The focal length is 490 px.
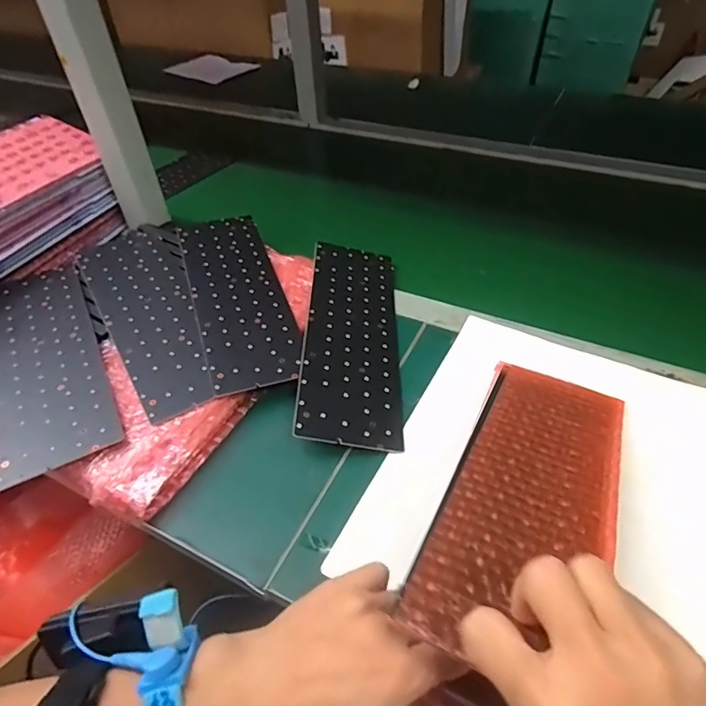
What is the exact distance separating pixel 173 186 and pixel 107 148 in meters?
0.21

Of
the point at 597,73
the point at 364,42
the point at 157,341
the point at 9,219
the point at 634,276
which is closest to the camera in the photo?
the point at 157,341

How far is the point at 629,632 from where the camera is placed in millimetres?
202

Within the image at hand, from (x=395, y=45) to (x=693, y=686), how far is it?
1567 millimetres

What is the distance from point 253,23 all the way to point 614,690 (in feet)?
5.24

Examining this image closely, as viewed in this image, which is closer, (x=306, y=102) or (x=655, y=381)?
(x=655, y=381)

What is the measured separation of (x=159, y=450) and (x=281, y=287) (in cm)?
21.9

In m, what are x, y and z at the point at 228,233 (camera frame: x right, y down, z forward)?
(-0.151, -0.145, 0.596)

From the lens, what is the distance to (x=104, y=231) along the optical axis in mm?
649

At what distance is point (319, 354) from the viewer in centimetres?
46.2

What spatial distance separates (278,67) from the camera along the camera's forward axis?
49.03 inches

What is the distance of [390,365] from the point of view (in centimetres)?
47.3

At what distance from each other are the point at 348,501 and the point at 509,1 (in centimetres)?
241.1

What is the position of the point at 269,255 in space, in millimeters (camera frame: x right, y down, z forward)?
(-97, -113, 572)

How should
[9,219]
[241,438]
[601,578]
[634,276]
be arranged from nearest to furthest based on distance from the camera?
[601,578], [241,438], [9,219], [634,276]

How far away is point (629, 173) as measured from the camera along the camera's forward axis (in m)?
0.79

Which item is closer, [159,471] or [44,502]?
[159,471]

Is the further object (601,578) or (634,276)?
(634,276)

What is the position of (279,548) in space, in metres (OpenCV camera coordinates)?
(-0.054, 0.142, 0.357)

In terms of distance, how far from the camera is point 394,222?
92.6 centimetres

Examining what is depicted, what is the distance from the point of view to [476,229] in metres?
0.92

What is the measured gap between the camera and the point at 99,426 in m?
0.40

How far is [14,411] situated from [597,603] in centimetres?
44.3
